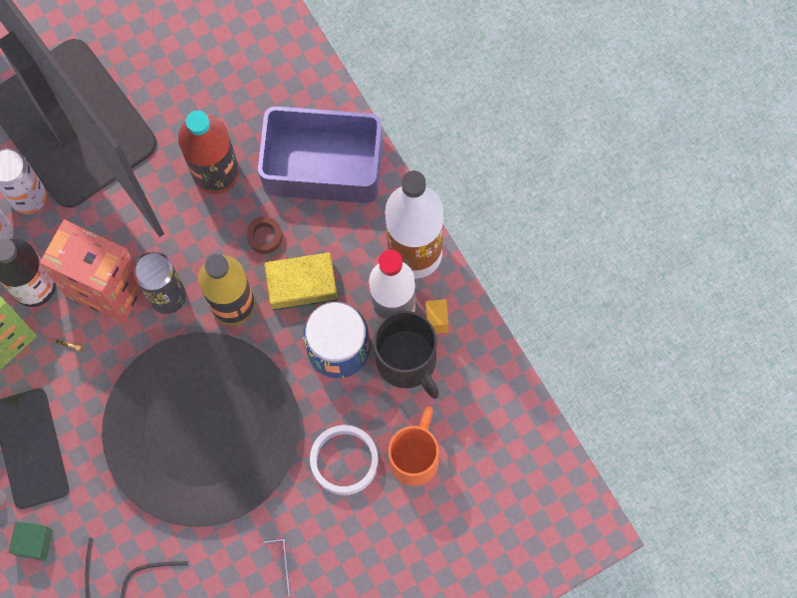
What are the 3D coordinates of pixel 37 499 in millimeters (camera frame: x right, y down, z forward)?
(-489, 272, 2274)

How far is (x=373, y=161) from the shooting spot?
7.872ft

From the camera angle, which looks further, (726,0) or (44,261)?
(726,0)

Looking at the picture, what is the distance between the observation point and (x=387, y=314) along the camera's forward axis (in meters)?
2.264

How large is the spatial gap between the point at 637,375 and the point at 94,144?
1234mm

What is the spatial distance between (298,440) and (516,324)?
0.857 meters

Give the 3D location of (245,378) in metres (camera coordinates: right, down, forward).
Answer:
(-0.211, 0.109, 2.314)

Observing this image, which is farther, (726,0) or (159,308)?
(726,0)

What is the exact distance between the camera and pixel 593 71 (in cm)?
319.4

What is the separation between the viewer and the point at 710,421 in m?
3.013

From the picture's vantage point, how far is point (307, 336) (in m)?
2.235

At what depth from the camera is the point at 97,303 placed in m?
2.285

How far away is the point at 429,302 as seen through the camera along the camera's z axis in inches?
90.54

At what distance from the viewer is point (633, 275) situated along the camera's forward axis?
10.127ft

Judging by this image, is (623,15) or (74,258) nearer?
(74,258)

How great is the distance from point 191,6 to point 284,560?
82.5 centimetres

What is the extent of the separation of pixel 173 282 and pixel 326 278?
0.698ft
